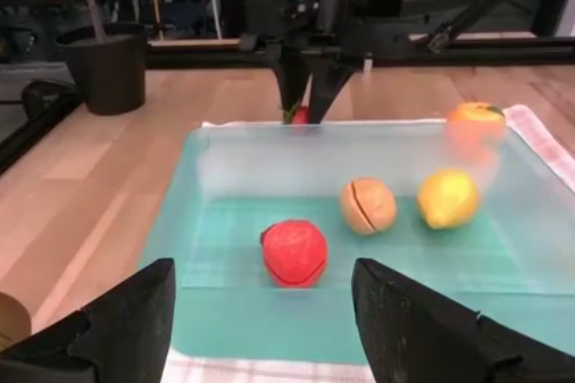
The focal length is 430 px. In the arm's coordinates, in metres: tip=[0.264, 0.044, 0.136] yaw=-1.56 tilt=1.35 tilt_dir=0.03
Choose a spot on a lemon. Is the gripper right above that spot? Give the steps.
Lemon: at (447, 199)
Spot straight below the gripper: below the picture
Error right in the picture: about 0.143 m
Error up in the picture: about 0.184 m
Picture right, in the arm's axes = (cos(yaw), sin(yaw)) = (cos(-1.56), sin(-1.56)) = (0.011, -1.000)
Picture up, in the arm's axes = (-sin(yaw), cos(yaw)) = (1.000, 0.011)
Move = error right * picture right + error up * picture up = 0.143 * (0.011, -1.000) + 0.184 * (1.000, 0.011) = (0.186, -0.141) m
New position = tip + move = (0.264, 0.044) + (0.186, -0.141) = (0.450, -0.097) m
Distance to move = sqrt(0.186^2 + (-0.141)^2) = 0.233 m
Lined up (within 0.02 m)? 0.233 >= 0.02, so no
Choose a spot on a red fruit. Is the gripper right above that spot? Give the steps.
Red fruit: at (293, 249)
Spot straight below the gripper: below the picture
Error right in the picture: about 0.024 m
Error up in the picture: about 0.133 m
Picture right, in the arm's axes = (cos(yaw), sin(yaw)) = (cos(-1.56), sin(-1.56)) = (0.011, -1.000)
Picture up, in the arm's axes = (-sin(yaw), cos(yaw)) = (1.000, 0.011)
Move = error right * picture right + error up * picture up = 0.024 * (0.011, -1.000) + 0.133 * (1.000, 0.011) = (0.133, -0.023) m
New position = tip + move = (0.264, 0.044) + (0.133, -0.023) = (0.397, 0.021) m
Distance to move = sqrt(0.133^2 + (-0.023)^2) = 0.135 m
Lined up (within 0.02 m)? 0.135 >= 0.02, so no
